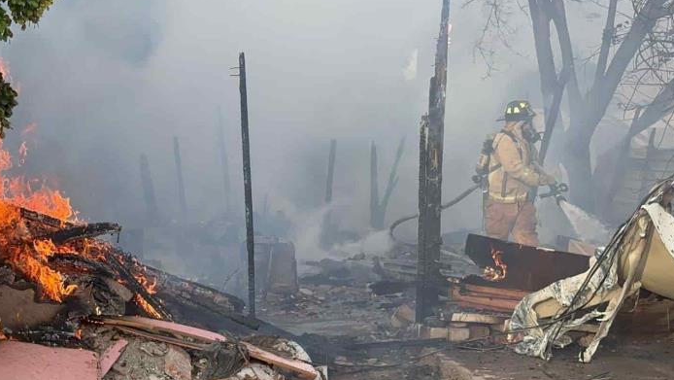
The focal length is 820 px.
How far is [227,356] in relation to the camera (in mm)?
7296

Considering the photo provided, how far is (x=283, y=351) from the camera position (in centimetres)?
825

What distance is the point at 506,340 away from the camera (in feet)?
32.1

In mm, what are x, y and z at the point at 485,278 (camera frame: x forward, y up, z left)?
(10828, -1156, -1933)

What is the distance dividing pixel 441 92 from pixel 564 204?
4928mm

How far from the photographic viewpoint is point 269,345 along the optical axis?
827 cm

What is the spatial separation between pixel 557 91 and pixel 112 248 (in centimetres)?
1122

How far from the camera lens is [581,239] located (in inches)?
602

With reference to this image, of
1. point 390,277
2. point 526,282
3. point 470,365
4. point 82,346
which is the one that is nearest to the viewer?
point 82,346

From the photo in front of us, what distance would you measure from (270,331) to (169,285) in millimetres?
1368

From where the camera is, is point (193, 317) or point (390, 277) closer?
point (193, 317)

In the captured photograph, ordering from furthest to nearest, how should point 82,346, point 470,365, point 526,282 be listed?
1. point 526,282
2. point 470,365
3. point 82,346

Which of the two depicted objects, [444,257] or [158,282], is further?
[444,257]

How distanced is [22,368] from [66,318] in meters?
0.69

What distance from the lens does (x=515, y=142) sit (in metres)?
12.8

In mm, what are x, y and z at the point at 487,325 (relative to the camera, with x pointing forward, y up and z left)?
(10275, -1675, -1857)

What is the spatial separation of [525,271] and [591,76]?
1813 cm

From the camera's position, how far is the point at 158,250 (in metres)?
18.2

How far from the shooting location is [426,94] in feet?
81.7

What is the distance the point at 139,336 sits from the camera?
7.35 m

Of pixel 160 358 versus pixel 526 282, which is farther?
pixel 526 282

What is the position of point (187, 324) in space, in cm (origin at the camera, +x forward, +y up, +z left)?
(862, -142, 158)

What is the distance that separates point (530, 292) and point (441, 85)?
3022mm
